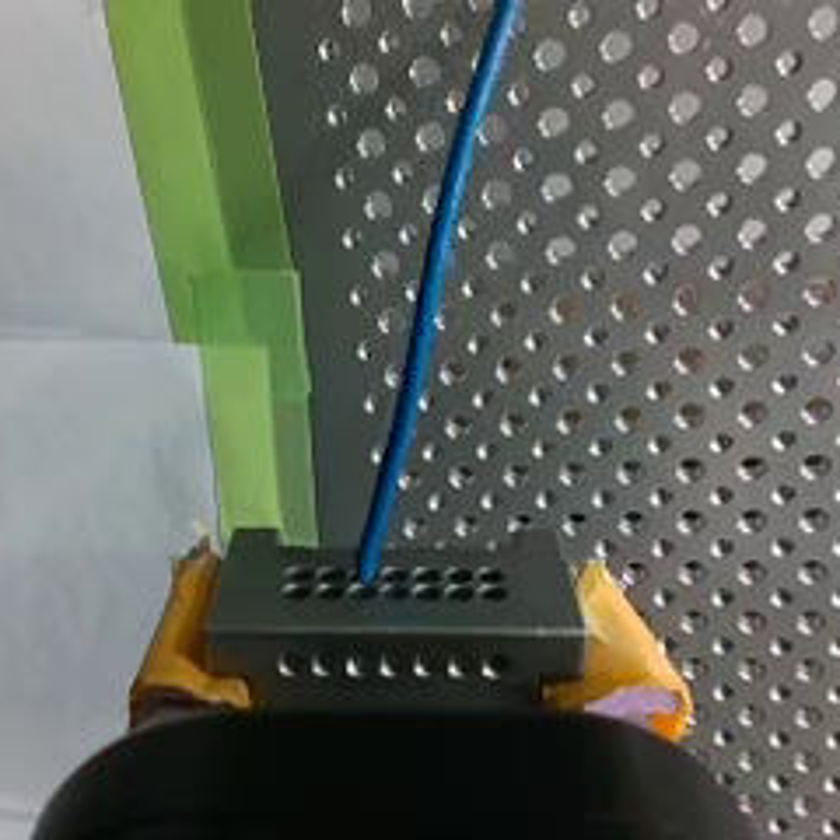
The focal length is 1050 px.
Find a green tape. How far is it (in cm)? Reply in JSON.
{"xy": [197, 110], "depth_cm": 35.8}
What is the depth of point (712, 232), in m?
0.338
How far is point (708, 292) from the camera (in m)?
0.344
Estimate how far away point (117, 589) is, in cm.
44.6
